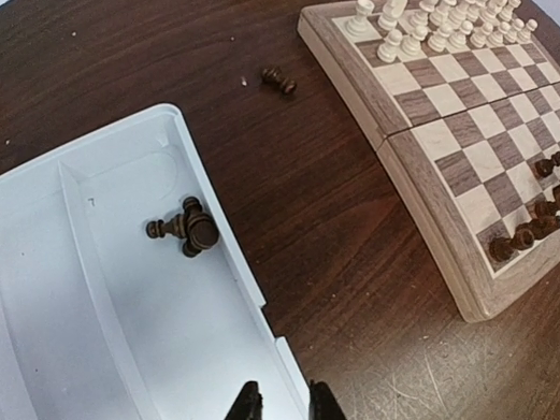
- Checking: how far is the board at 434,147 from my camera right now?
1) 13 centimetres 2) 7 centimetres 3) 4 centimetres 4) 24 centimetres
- 4
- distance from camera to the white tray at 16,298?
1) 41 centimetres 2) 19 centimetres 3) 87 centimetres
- 2
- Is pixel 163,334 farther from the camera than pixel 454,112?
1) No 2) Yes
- 1
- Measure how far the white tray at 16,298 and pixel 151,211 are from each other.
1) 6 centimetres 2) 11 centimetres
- 2
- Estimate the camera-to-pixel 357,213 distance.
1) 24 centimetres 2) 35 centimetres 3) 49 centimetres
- 1
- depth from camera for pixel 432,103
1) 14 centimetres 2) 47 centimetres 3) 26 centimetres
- 3
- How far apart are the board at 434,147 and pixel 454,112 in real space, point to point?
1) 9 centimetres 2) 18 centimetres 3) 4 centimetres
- 3
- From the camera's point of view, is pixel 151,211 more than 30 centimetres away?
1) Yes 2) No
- 2
